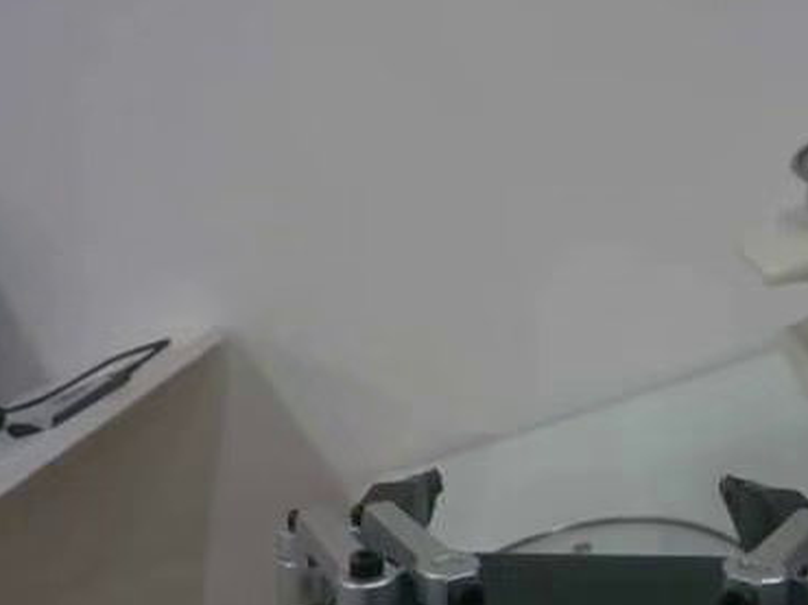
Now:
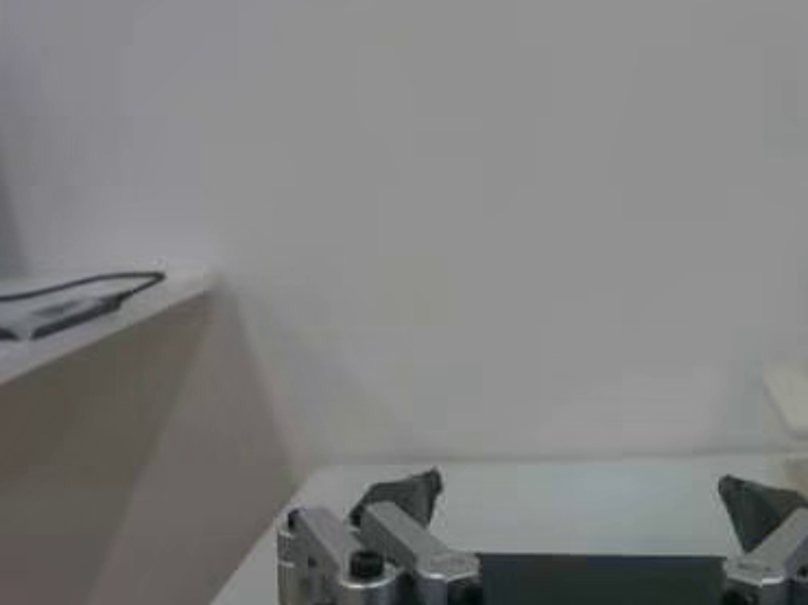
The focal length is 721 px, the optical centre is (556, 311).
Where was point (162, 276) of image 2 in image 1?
[168, 341]
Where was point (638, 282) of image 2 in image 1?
[623, 213]
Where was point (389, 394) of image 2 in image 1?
[418, 393]
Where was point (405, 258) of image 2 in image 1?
[392, 258]
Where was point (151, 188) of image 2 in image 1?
[136, 263]
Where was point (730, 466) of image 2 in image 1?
[765, 365]
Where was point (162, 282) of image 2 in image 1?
[168, 347]
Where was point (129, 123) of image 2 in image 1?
[97, 207]
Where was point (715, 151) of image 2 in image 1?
[659, 61]
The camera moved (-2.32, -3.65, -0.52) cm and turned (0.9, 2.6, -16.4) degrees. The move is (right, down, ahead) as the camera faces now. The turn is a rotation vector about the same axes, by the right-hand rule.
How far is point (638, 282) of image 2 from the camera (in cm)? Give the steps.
Same point in image 1: (623, 213)
Lens distortion: small
Without the rotation = (623, 213) rotated by (-0.9, -2.6, 16.4) degrees = (614, 243)
Parallax in y = 243 - 282 = -39 px
Pixels from centre = 243 - 311 = -68 px
Depth = (focal length × move down - pixels from centre × move ahead) / parallax = (721 × (-3.65) - (-68) × (-0.52)) / (-39) = (-2631.65 - 35.36) / (-39) = -2667.01 / (-39) = 68.4 cm
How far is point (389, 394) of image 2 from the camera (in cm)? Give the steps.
Same point in image 1: (418, 393)
Lens distortion: small
Without the rotation = (418, 393) rotated by (-0.9, -2.6, 16.4) degrees = (365, 358)
Parallax in y = 358 - 394 = -36 px
Pixels from centre = 358 - 311 = 47 px
Depth = (focal length × move down - pixels from centre × move ahead) / parallax = (721 × (-3.65) - 47 × (-0.52)) / (-36) = (-2631.65 - (-24.44)) / (-36) = -2607.21 / (-36) = 72.4 cm
